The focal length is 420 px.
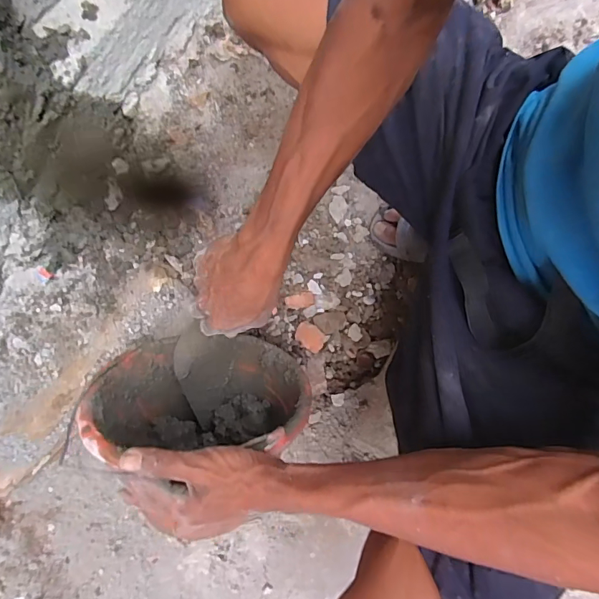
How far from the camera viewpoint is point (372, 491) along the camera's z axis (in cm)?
31.4

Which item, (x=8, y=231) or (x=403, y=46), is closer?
(x=403, y=46)

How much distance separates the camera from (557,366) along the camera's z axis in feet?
1.181

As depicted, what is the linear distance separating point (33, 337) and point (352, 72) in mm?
553

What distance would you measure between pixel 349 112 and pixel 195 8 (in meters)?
0.496

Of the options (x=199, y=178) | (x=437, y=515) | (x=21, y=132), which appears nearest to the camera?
(x=437, y=515)

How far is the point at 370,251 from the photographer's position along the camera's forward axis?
2.284ft

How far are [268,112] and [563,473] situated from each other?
680mm

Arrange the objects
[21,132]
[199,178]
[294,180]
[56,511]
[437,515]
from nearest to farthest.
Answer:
[437,515], [294,180], [21,132], [56,511], [199,178]

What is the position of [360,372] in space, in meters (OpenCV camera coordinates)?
(0.097, 0.116, 0.672)

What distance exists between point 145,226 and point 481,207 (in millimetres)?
511

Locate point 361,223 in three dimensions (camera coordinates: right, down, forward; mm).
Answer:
(104, -127, 711)

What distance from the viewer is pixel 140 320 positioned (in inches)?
25.04

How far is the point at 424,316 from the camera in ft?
1.363

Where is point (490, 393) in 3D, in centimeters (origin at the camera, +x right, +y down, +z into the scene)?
(17.0, 8.4, 37.7)

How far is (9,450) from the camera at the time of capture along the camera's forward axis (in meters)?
0.561

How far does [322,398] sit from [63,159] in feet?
1.649

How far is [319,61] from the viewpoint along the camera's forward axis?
1.052 ft

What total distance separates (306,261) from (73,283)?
35.1 cm

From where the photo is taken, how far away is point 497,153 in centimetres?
40.9

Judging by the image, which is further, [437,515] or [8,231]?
[8,231]

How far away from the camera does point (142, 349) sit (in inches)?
21.48
